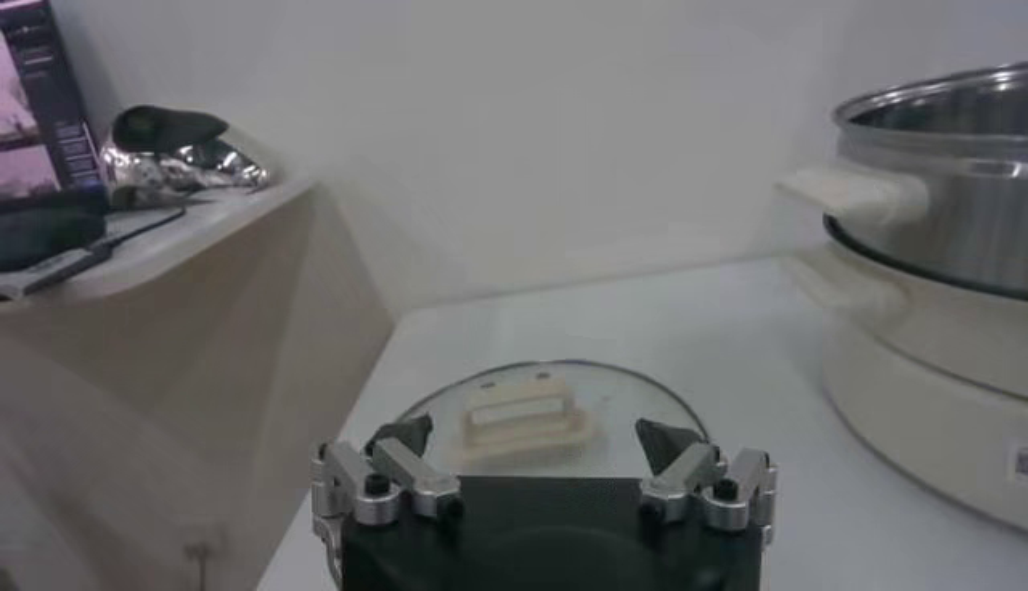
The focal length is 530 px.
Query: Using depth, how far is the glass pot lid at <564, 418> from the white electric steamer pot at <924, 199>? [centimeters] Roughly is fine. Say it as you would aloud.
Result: twenty-six centimetres
